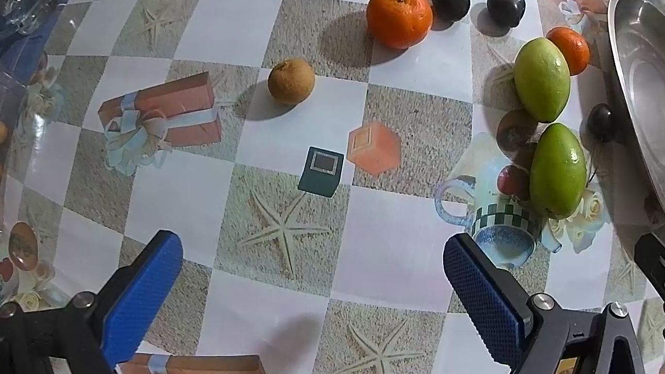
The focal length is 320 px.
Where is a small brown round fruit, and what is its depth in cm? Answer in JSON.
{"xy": [292, 79], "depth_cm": 16.5}
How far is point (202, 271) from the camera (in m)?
0.161
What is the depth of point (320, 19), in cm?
19.9
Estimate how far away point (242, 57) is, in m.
0.196
